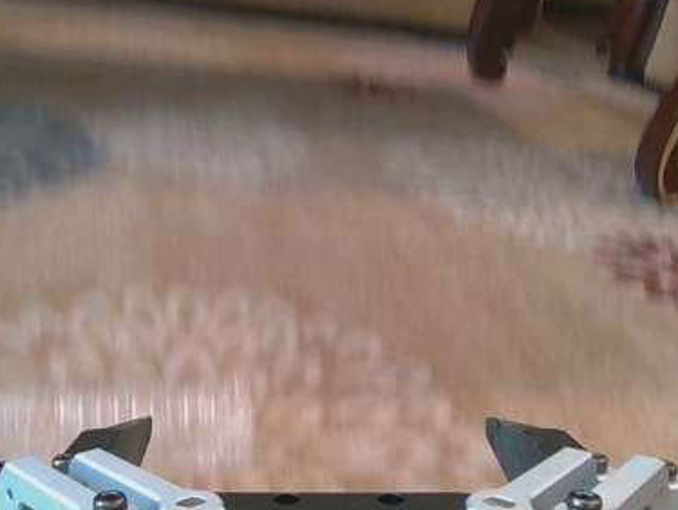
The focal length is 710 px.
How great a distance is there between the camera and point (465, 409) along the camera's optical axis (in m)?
0.60

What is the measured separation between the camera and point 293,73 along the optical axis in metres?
1.52

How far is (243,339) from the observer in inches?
24.87

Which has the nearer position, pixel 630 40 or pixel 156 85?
pixel 156 85

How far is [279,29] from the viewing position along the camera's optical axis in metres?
1.93

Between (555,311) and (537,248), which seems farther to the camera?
(537,248)

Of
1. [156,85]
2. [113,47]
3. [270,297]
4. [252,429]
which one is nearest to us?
[252,429]

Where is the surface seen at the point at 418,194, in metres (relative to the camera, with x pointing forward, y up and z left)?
(1.013, 0.085, -0.111)

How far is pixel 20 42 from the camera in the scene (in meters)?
1.41

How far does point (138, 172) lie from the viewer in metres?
0.92

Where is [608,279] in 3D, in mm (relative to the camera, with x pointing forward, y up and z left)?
(865, -30, -320)

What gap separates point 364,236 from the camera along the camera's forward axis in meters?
0.86

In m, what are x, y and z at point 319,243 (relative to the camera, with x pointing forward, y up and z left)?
(0.825, 0.013, 0.023)

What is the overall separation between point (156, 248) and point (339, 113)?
0.65 m

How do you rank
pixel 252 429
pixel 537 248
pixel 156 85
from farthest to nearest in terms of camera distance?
pixel 156 85 > pixel 537 248 > pixel 252 429

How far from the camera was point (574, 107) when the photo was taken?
1650 millimetres

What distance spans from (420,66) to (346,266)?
1.14 metres

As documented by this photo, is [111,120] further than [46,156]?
Yes

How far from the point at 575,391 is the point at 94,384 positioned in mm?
417

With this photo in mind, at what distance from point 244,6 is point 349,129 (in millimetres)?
977

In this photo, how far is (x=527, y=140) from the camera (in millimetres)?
1355

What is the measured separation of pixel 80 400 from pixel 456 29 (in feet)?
6.36

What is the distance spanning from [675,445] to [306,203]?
19.94 inches
